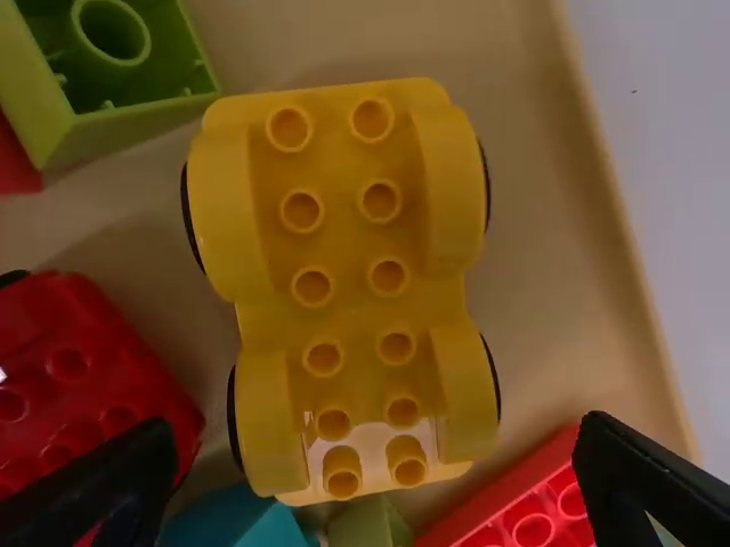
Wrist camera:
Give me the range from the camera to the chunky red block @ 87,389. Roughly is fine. Around 10cm.
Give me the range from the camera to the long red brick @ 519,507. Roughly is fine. Around 13cm.
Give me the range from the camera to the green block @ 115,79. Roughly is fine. Around 9cm.
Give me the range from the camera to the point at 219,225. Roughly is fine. Around 7cm.
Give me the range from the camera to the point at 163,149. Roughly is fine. Around 11cm.
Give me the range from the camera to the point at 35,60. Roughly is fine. Around 8cm.
